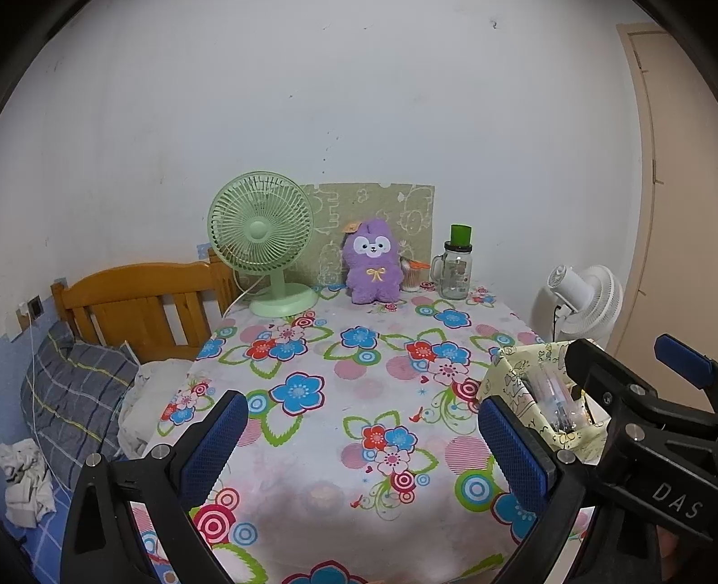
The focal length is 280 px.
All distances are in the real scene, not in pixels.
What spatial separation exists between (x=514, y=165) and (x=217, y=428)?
3.014ft

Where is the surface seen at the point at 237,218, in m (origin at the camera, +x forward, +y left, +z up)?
(0.480, 0.229, 0.142)

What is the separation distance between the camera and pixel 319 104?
60.2 centimetres

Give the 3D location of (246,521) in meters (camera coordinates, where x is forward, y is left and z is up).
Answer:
(0.192, 0.116, -0.229)

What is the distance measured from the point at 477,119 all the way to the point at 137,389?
1226 millimetres

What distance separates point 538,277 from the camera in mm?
840

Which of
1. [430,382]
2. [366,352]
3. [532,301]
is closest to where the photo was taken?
[430,382]

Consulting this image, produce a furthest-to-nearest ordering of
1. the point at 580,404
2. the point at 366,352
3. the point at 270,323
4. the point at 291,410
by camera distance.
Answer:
1. the point at 270,323
2. the point at 366,352
3. the point at 291,410
4. the point at 580,404

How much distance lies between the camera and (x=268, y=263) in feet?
1.777

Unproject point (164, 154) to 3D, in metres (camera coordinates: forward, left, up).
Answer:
(0.588, 0.560, 0.413)

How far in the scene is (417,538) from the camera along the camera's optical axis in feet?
0.593

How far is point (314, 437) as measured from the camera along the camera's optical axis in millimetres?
309

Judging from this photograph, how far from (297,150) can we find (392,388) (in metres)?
0.607

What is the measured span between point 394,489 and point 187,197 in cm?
82.2

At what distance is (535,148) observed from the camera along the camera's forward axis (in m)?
0.671

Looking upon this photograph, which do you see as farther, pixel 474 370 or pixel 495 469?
pixel 474 370

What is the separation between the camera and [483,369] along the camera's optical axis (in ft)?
1.378

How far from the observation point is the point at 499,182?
2.343ft

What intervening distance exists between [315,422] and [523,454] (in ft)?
1.032

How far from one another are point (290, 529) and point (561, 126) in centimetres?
119.6

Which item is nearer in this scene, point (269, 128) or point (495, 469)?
point (495, 469)

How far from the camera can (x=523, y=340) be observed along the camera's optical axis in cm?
49.7

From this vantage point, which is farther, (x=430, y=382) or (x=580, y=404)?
(x=430, y=382)
